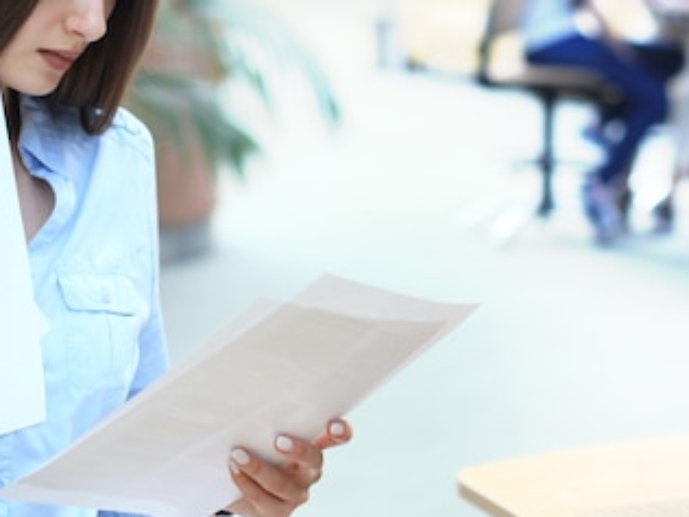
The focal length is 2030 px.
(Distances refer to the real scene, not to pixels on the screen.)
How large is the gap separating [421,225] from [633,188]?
1069 mm

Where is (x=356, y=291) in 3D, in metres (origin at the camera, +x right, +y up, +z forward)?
(0.01, -0.02, 1.49)

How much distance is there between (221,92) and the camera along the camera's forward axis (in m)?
7.11

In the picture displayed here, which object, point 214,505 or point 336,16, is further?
point 336,16

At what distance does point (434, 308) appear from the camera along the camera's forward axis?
4.96 ft

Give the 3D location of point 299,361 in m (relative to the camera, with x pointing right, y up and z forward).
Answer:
(-0.03, -0.08, 1.56)

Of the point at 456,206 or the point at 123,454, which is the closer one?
the point at 123,454

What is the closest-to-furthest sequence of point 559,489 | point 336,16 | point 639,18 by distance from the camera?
1. point 559,489
2. point 639,18
3. point 336,16

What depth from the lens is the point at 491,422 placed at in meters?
5.20

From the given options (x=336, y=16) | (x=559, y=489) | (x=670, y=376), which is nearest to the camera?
(x=559, y=489)

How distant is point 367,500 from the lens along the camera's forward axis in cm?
460

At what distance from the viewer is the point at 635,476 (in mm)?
2296

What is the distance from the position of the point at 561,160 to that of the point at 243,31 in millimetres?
2927

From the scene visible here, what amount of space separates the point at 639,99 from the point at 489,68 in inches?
23.3

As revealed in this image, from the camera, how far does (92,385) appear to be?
5.73 ft

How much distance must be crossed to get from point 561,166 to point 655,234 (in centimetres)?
108

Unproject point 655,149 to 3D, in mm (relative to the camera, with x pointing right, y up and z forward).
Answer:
(1415, 497, 9235)

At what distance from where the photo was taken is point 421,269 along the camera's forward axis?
6.91 meters

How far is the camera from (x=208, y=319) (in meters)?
6.12

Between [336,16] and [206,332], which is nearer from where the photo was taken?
[206,332]

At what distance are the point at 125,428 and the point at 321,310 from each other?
0.19 meters

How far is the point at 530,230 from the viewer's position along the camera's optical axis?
7692 millimetres

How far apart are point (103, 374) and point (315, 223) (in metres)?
5.97
